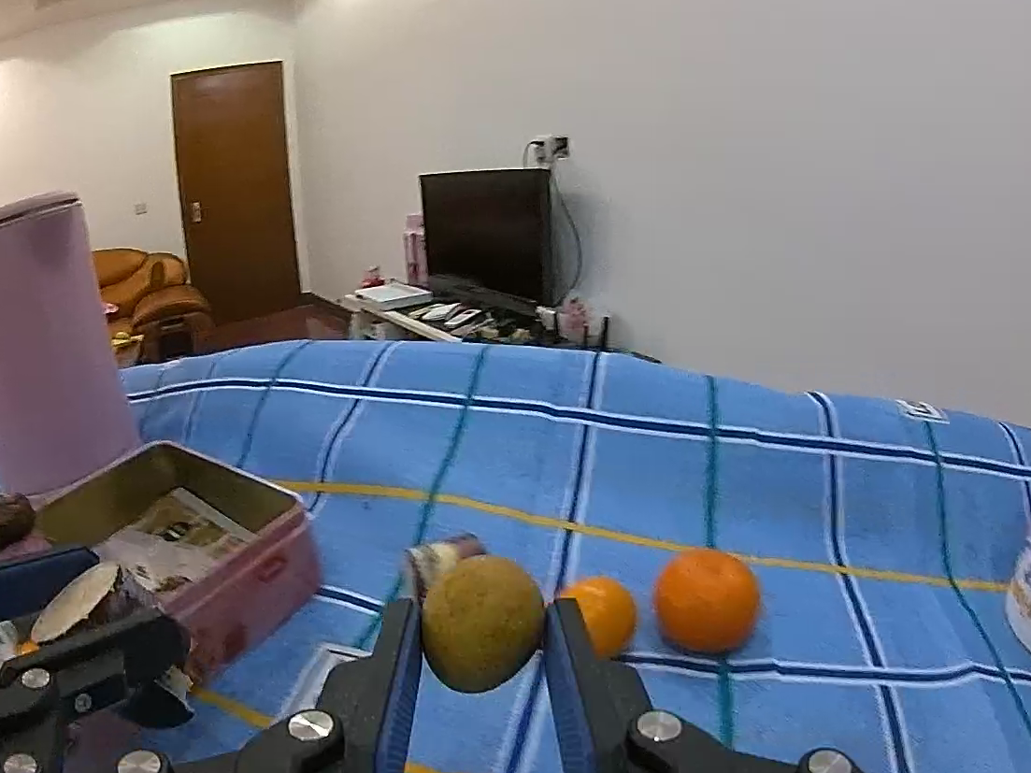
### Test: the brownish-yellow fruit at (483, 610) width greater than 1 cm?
yes

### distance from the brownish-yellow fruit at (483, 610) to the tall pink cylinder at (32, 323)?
0.390 m

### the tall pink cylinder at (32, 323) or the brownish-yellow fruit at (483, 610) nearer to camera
the brownish-yellow fruit

